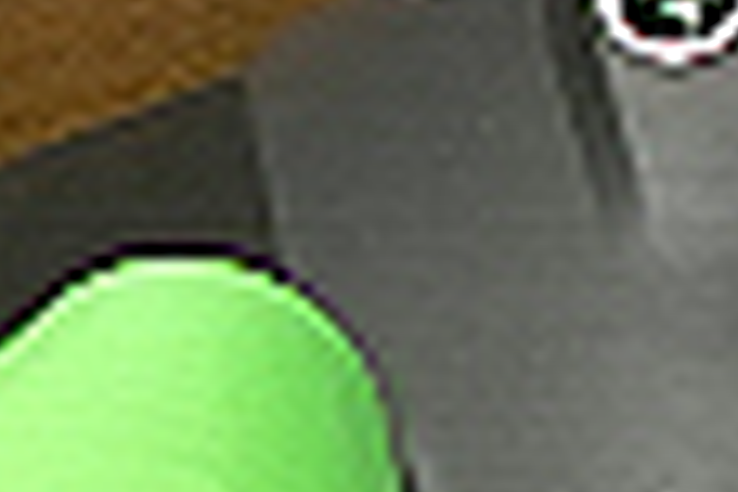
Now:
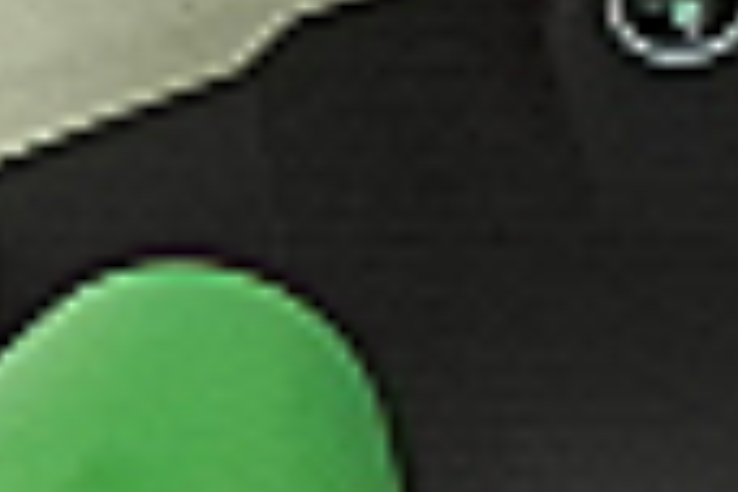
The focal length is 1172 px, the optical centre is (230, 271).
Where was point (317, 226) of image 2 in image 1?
[315, 222]
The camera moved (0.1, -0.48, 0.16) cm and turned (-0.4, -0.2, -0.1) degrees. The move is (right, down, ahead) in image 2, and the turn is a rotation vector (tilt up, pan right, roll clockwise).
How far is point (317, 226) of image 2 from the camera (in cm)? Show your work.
Same point in image 1: (315, 222)
Lens distortion: small
With the camera's turn undone = (315, 222) rotated by (0.4, 0.2, 0.1) degrees = (319, 214)
Parallax in y = 214 - 226 = -12 px
Pixels from centre = 214 - 271 = -57 px
Depth = (focal length * move down - pixels from centre * move ahead) / parallax = (1172 * (-0.48) - (-57) * 0.16) / (-12) = (-562.56 - (-9.12)) / (-12) = -553.44 / (-12) = 46.1 cm
